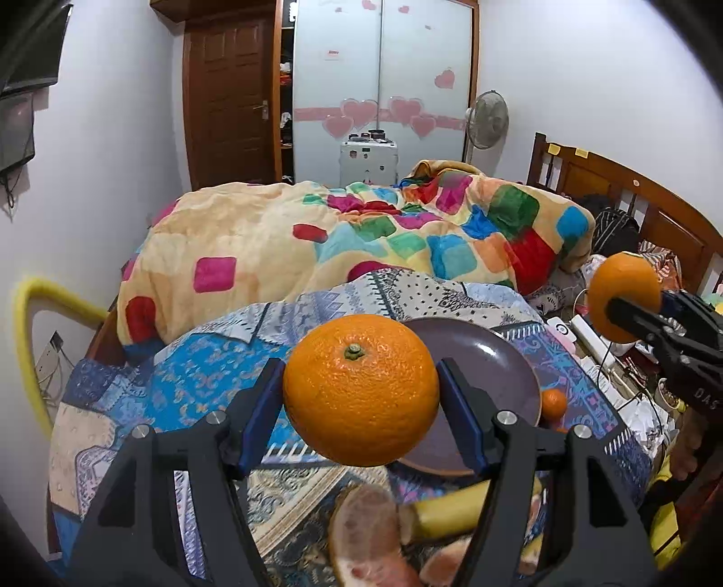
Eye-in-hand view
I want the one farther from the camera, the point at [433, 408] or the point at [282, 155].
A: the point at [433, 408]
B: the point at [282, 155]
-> B
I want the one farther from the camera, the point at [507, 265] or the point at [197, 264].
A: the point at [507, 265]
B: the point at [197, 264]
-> A
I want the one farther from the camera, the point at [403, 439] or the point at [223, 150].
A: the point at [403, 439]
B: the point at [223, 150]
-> B
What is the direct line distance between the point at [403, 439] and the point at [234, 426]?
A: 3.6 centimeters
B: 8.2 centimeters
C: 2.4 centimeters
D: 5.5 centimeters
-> D
